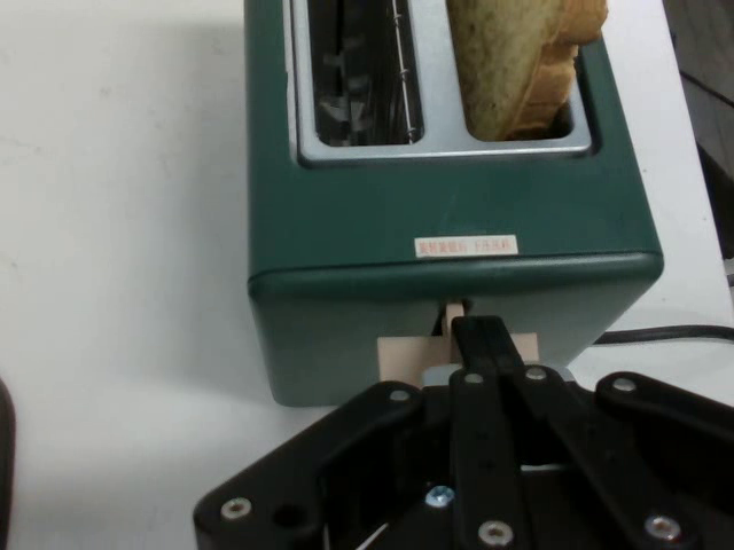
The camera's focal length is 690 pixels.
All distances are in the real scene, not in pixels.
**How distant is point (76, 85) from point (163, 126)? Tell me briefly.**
roughly 5.9cm

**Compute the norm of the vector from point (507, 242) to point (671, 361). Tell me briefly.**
Estimated: 20.3cm.

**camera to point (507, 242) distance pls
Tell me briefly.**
The depth is 20.3cm.

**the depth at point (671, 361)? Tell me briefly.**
It's about 36.1cm away.

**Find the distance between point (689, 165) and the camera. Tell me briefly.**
It's about 40.9cm away.

